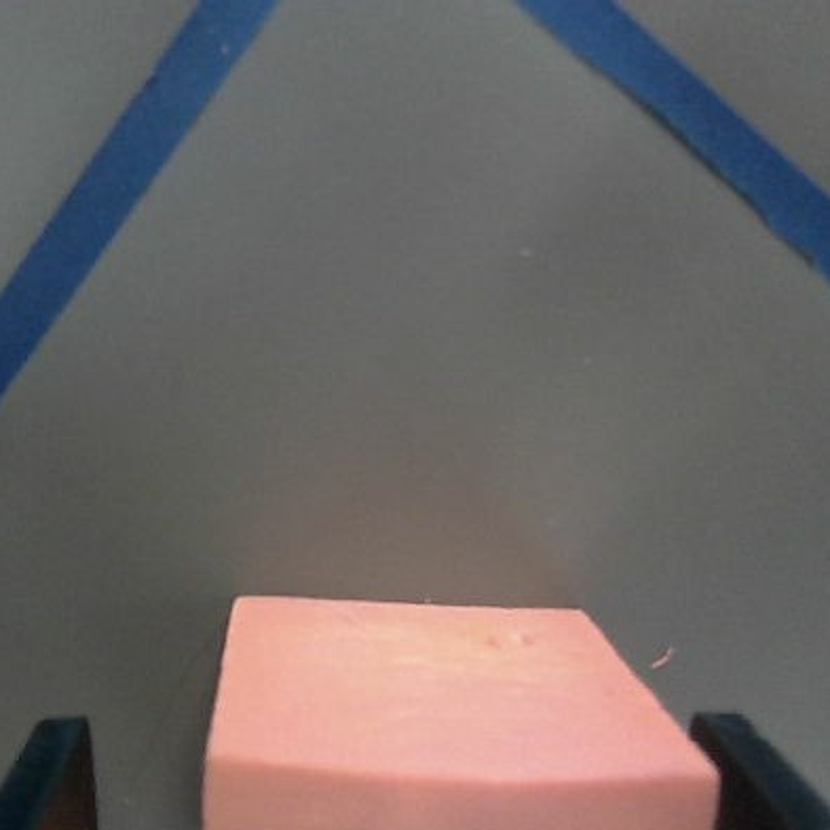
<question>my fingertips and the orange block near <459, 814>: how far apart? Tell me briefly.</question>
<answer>The Euclidean distance from the gripper fingertips to the orange block near <459, 814> is 1.6 inches.</answer>
